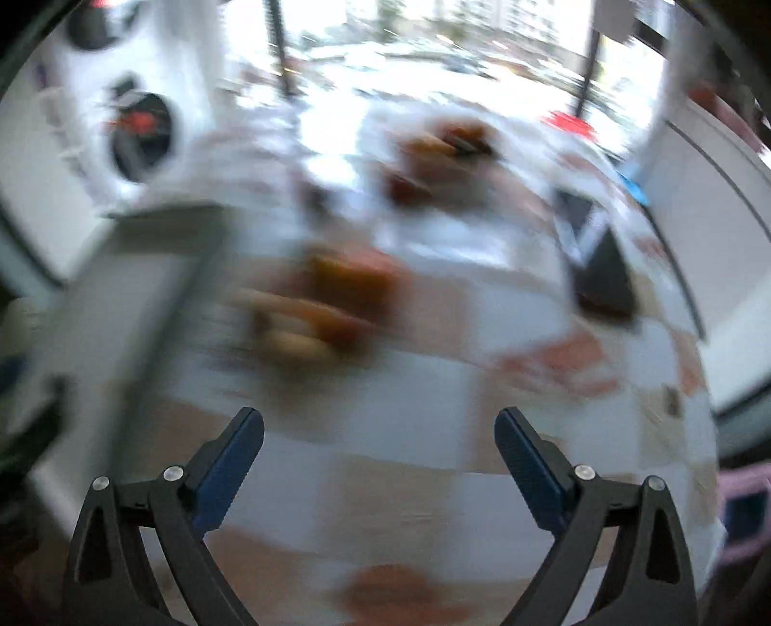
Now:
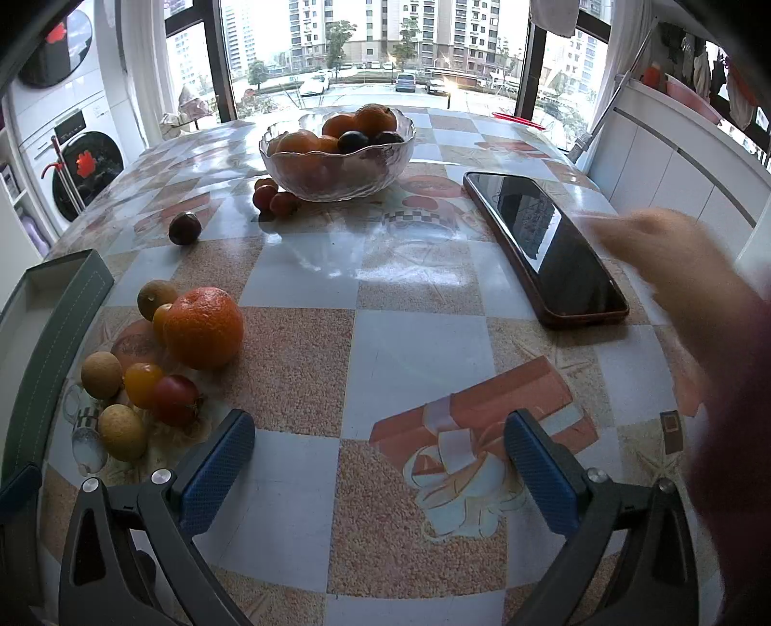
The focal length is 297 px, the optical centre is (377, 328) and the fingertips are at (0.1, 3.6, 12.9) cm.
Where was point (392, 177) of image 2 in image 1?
[481, 177]
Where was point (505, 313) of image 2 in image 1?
[565, 297]
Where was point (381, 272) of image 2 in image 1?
[479, 255]
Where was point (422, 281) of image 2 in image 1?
[508, 265]
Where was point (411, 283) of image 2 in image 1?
[501, 266]
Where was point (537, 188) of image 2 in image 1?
[591, 203]
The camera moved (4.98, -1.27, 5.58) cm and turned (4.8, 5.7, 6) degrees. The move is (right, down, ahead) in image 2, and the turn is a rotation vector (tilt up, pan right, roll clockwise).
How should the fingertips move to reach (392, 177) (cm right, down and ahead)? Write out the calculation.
In image 1: (481, 177)
Lens distortion: too large to triangulate
Depth ≈ 20.1 cm
Right of the camera ≈ 1.1 cm
Down from the camera ≈ -11.3 cm
From the fingertips = (right, down, depth) − fingertips = (1.1, -11.3, 20.1) − (0.1, 3.6, 12.9) = (1.0, -14.9, 7.2) cm
Would closing now pinch that exact spot? no
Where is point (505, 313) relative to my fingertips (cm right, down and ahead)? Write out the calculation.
In image 1: (565, 297)
Lens distortion: too large to triangulate
Depth ≈ 14.5 cm
Right of the camera ≈ 6.7 cm
Down from the camera ≈ -0.8 cm
From the fingertips = (right, down, depth) − fingertips = (6.7, -0.8, 14.5) − (0.1, 3.6, 12.9) = (6.6, -4.4, 1.6) cm
Would closing now pinch that exact spot? no
